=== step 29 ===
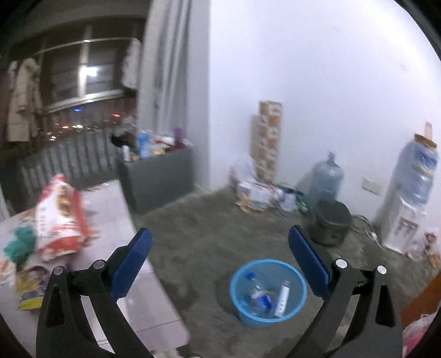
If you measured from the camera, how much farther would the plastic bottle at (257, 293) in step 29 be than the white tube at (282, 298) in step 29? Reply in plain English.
From the viewpoint, the plastic bottle at (257, 293) in step 29 is farther than the white tube at (282, 298) in step 29 by approximately 7.8 cm.
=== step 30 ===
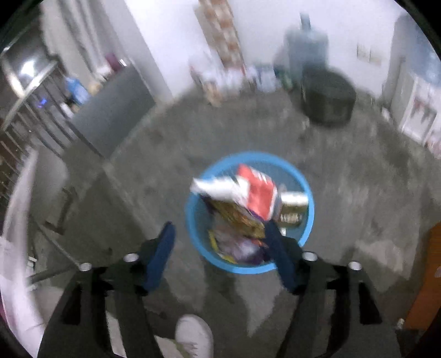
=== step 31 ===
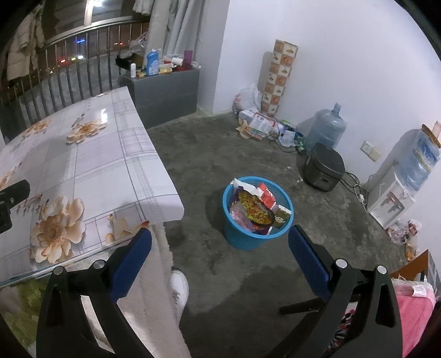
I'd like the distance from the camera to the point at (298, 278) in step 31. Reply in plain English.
The estimated depth of the point at (298, 278) in step 31 from the camera is 60.2 cm.
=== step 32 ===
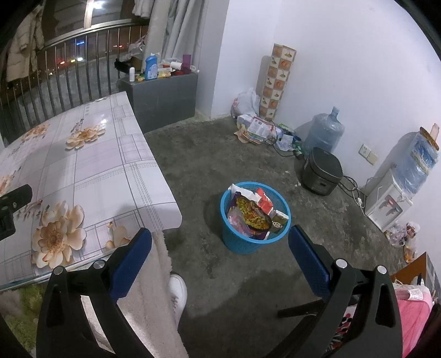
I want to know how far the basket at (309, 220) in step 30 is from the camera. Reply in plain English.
Measured from the camera, the basket at (309, 220) in step 30 is 27.1 cm away.
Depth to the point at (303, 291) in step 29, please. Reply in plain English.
Measured from the camera, the point at (303, 291) in step 29 is 43.0 cm away.
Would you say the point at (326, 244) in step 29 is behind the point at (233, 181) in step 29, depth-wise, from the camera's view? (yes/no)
No
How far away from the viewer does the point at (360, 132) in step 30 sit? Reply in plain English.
The depth of the point at (360, 132) in step 30 is 56.0 cm.
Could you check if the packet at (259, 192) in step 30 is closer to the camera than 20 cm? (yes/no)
No
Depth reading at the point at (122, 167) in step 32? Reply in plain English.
The camera sees the point at (122, 167) in step 32 at a depth of 25.7 cm.
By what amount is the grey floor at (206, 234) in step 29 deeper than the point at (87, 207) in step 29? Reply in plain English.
The grey floor at (206, 234) in step 29 sits deeper in the scene than the point at (87, 207) in step 29, by 62.5 cm.
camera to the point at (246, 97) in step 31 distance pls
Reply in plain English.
The camera is separated from the point at (246, 97) in step 31 by 137.4 cm.
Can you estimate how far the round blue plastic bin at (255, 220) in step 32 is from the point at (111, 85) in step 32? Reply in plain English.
The straight-line distance between the point at (111, 85) in step 32 and the round blue plastic bin at (255, 220) in step 32 is 246.5 cm.
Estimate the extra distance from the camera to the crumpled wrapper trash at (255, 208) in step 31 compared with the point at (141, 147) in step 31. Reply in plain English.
Depth-wise, the crumpled wrapper trash at (255, 208) in step 31 exceeds the point at (141, 147) in step 31 by 26.4 cm.
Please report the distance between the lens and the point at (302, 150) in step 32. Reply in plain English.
The z-distance from the camera to the point at (302, 150) in step 32 is 124.6 cm.
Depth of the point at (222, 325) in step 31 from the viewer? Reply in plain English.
The camera is separated from the point at (222, 325) in step 31 by 46.6 cm.
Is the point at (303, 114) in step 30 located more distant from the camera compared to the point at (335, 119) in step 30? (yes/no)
Yes
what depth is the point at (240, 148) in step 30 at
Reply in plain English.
The distance between the lens and the point at (240, 148) in step 30 is 69.7 cm.
